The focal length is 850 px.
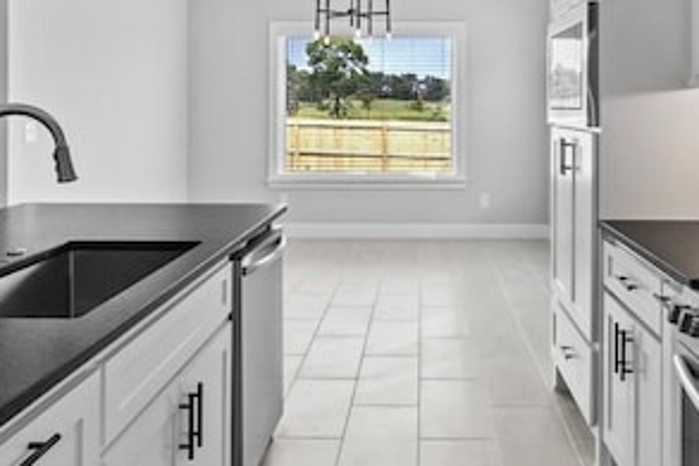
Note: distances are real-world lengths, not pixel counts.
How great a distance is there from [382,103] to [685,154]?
5.81m

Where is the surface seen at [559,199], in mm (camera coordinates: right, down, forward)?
(921, -148, 3648)

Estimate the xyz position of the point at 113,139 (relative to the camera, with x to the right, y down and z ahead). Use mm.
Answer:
(-1828, -738, 6716)

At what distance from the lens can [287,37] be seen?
8.53m

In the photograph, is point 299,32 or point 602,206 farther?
point 299,32

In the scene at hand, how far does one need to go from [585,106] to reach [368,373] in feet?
5.90

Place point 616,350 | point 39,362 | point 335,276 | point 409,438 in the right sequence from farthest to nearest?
point 335,276
point 409,438
point 616,350
point 39,362

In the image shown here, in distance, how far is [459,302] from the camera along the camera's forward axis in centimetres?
573

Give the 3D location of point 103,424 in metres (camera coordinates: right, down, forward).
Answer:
(-0.42, 0.33, 1.55)

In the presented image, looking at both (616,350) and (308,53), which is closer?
(616,350)

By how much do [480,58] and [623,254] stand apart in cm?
595

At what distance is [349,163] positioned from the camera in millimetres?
8686

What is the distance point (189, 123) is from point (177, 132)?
354 mm

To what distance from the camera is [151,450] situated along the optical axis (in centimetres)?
182

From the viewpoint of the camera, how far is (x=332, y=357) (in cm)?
451

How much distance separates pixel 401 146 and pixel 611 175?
5.70 meters

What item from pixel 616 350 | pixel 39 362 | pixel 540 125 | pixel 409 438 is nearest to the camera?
pixel 39 362

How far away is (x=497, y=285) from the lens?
6268mm

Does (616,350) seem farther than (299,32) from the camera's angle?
No

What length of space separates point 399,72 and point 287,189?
1648 millimetres

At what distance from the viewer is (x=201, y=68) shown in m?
8.61

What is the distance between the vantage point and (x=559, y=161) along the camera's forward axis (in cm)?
364

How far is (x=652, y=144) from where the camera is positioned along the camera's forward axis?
294 centimetres
